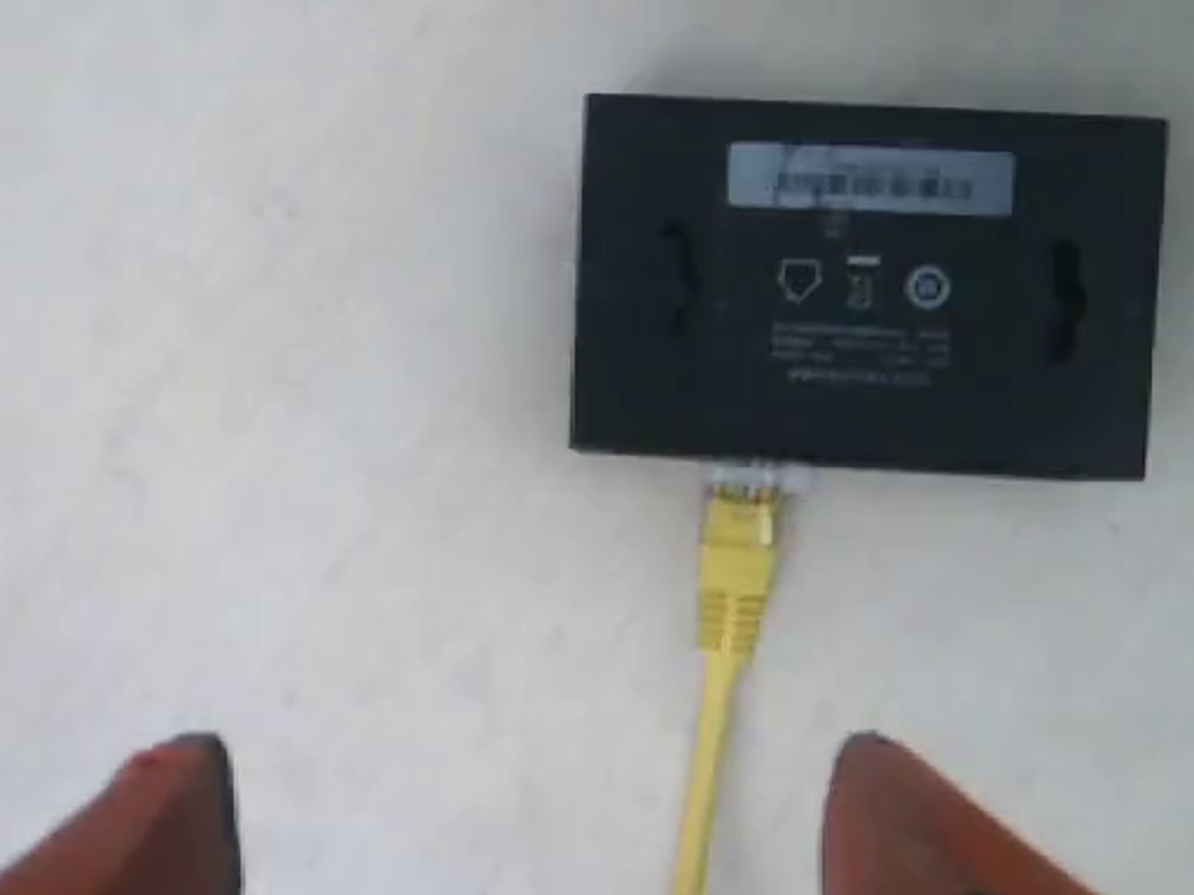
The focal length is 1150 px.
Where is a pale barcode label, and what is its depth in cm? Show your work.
Pixel: (772, 176)
Opposite edges: (730, 174), (1013, 185)
Size in the image = √((1013 - 730)² + (185 - 174)²) = 283 px
Physical size ≈ 3.8 cm
Depth = focal length × physical size / size in the image = 1150 × 3.8 / 283 = 15.4 cm
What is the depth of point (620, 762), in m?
0.191
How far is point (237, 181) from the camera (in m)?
0.193
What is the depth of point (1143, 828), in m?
0.187
